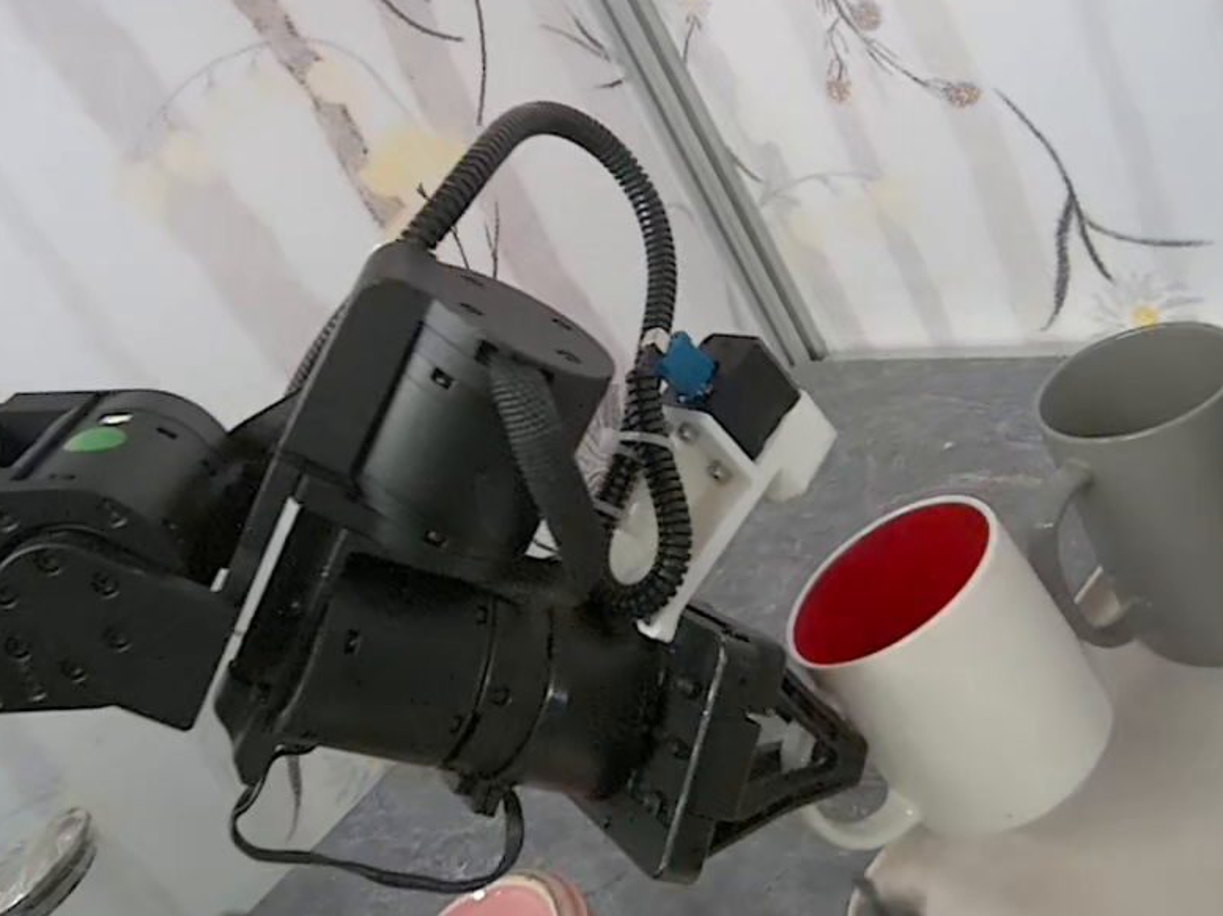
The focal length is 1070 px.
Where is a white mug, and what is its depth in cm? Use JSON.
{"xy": [937, 642], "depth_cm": 33.8}
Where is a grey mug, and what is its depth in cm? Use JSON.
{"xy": [1178, 491], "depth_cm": 41.2}
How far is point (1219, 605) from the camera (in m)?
0.43
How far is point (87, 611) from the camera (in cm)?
26.0
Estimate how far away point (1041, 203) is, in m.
0.72
